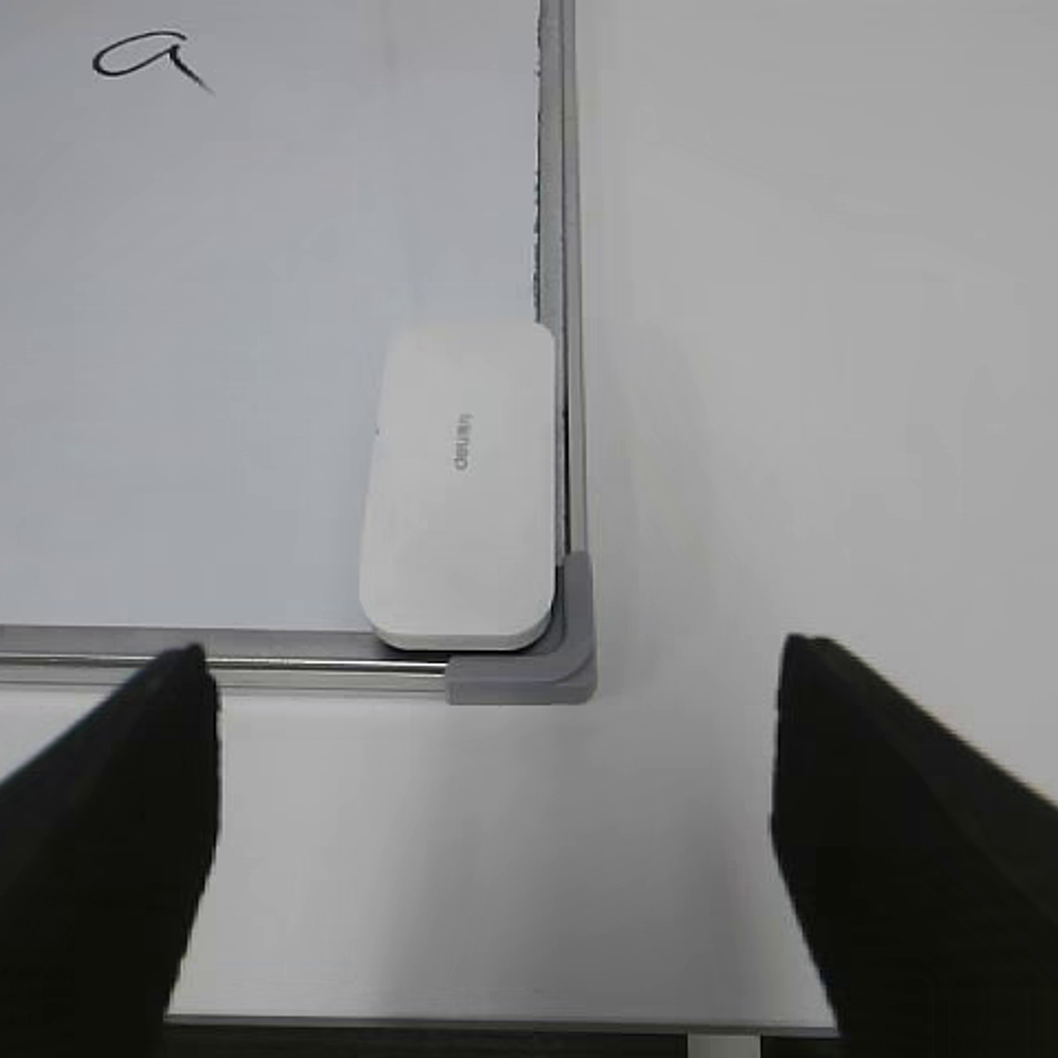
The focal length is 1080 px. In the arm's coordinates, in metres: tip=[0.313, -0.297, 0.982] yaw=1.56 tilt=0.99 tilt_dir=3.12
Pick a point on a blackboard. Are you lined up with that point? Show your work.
Blackboard: pixel (234, 331)
Spot straight below the gripper: (471, 993)
Offset right in the image ≈ -0.095 m
Offset up in the image ≈ 0.247 m
Image right, in the arm's axes = (cos(yaw), sin(yaw)) = (cos(1.56), sin(1.56)) = (0.011, 1.000)
Image up, in the arm's axes = (-sin(yaw), cos(yaw)) = (-1.000, 0.011)
Move = offset right · image right + offset up · image up = -0.095 · (0.011, 1.000) + 0.247 · (-1.000, 0.011) = (-0.248, -0.092) m
Goal = tip + move = (0.313, -0.297) + (-0.248, -0.092) = (0.065, -0.389) m
Distance to move = √((-0.248)² + (-0.092)²) = 0.265 m
Lined up (within 0.02 m)? 0.265 ≥ 0.02, so no
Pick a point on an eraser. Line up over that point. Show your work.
Eraser: pixel (459, 488)
Spot straight below the gripper: (471, 993)
Offset right in the image ≈ -0.004 m
Offset up in the image ≈ 0.159 m
Image right, in the arm's axes = (cos(yaw), sin(yaw)) = (cos(1.56), sin(1.56)) = (0.011, 1.000)
Image up, in the arm's axes = (-sin(yaw), cos(yaw)) = (-1.000, 0.011)
Move = offset right · image right + offset up · image up = -0.004 · (0.011, 1.000) + 0.159 · (-1.000, 0.011) = (-0.159, -0.002) m
Goal = tip + move = (0.313, -0.297) + (-0.159, -0.002) = (0.154, -0.299) m
Distance to move = √((-0.159)² + (-0.002)²) = 0.159 m
Lined up before moving (within 0.02 m)? 0.159 ≥ 0.02, so no
